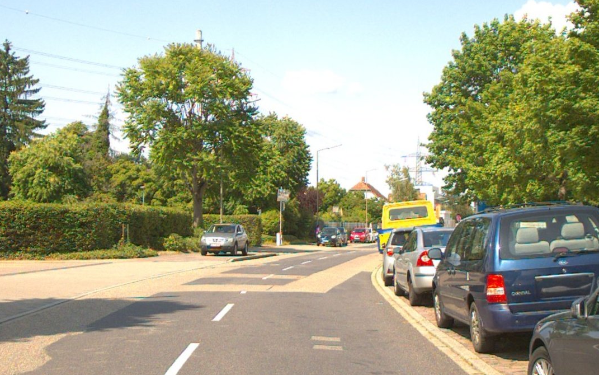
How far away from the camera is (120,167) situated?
77.5 meters

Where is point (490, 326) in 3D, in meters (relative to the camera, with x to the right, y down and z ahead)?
(2.30, 1.60, 10.96)

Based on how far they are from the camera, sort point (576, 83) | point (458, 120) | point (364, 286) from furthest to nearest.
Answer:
point (458, 120)
point (364, 286)
point (576, 83)

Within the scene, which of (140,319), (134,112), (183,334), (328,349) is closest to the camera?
(328,349)

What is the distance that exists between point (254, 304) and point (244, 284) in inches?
235

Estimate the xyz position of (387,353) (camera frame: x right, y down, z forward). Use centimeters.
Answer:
(105, 190, 1086)

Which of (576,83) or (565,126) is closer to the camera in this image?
(576,83)

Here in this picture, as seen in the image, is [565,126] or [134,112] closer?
[565,126]

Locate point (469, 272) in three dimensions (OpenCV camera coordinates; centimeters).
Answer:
(219, 104, 1172)

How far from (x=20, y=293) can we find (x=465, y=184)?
36.8 m

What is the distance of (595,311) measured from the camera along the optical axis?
6800mm

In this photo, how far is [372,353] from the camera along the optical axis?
10.8 meters

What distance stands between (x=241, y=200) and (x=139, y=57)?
20.7 metres

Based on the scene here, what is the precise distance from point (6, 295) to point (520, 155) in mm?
21828

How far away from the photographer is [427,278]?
17.4 metres

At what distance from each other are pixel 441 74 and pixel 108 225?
20811 mm

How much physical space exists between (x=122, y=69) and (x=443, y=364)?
48602 mm

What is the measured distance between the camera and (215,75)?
177 feet

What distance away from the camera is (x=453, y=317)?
47.1ft

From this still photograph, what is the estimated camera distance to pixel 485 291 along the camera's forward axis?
35.7 ft

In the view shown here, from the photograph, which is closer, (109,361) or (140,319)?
(109,361)

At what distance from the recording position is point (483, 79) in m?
50.0

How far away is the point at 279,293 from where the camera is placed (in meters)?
19.3
